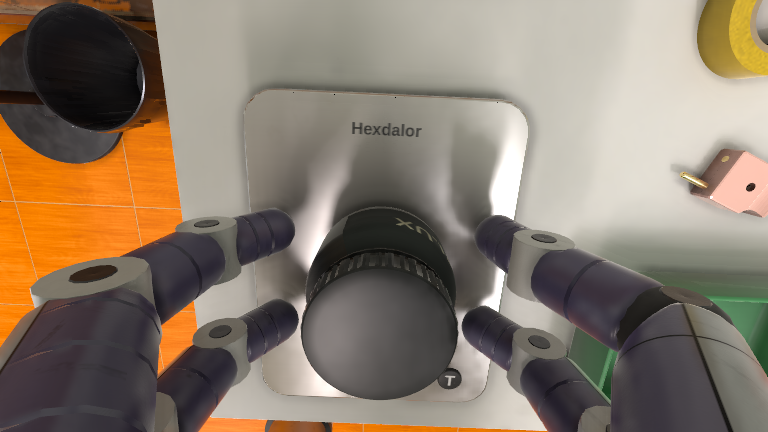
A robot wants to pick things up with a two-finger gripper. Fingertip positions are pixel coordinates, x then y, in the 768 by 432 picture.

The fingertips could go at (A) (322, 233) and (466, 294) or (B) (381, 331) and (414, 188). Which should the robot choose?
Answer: A

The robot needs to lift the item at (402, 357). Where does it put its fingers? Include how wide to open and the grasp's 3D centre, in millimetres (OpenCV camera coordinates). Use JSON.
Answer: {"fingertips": [[294, 290], [467, 295]], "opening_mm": 90, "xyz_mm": [-2, 40, 172]}

